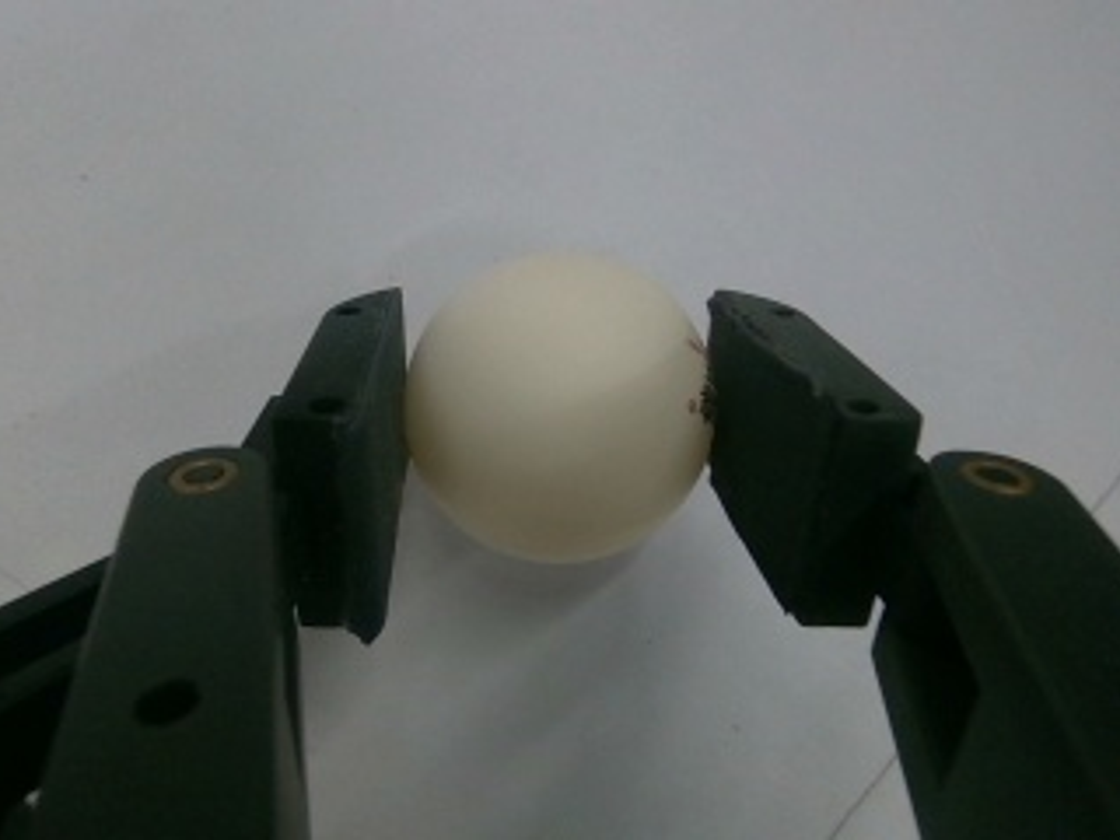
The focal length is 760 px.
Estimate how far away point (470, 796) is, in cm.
10.0
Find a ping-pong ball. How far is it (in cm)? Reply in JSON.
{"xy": [554, 428], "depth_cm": 7.9}
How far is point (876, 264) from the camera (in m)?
0.147
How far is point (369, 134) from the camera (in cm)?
12.6
